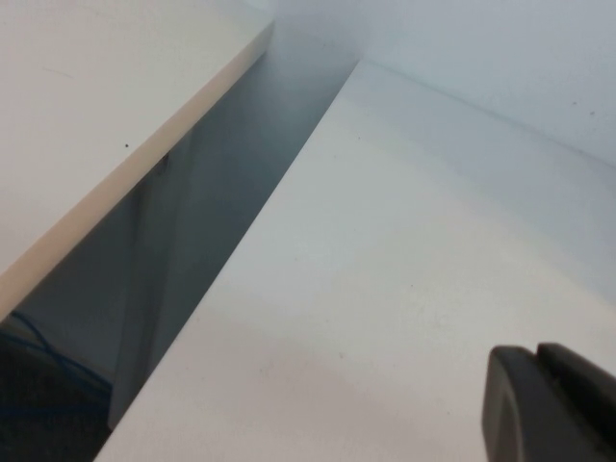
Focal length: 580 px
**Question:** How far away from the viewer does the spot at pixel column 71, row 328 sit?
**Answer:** Approximately 105.9 cm.

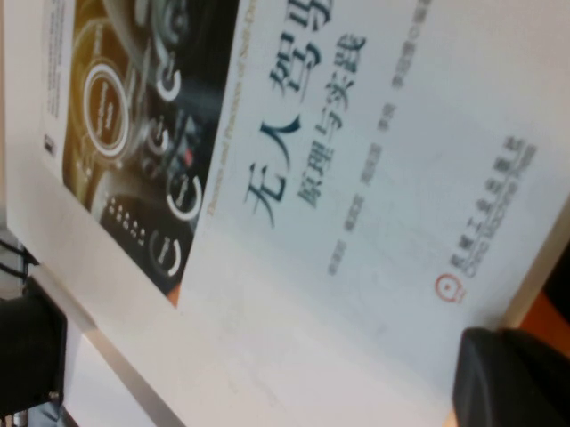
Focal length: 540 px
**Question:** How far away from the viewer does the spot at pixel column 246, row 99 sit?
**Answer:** Approximately 17.3 cm.

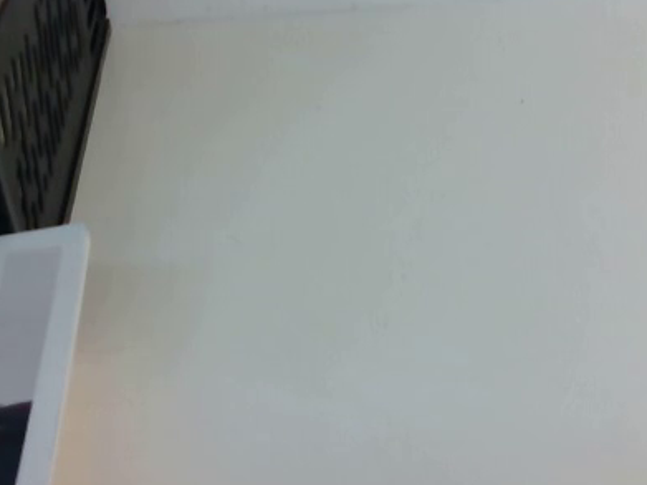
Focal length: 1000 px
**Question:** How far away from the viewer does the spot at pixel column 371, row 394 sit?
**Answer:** Approximately 34.2 cm.

